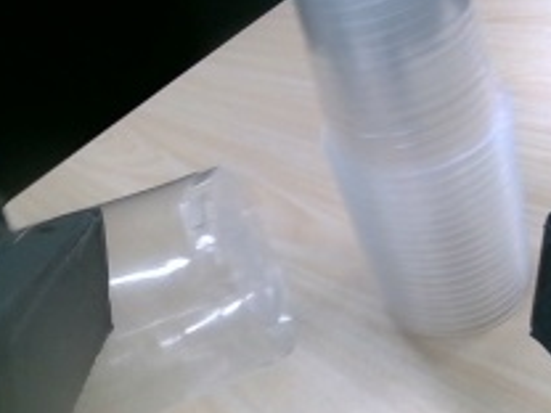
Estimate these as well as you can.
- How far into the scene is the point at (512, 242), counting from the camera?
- about 22.8cm
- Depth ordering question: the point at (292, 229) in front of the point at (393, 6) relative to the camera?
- no
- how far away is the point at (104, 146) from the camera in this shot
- about 53.0cm
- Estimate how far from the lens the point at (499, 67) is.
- about 39.1cm
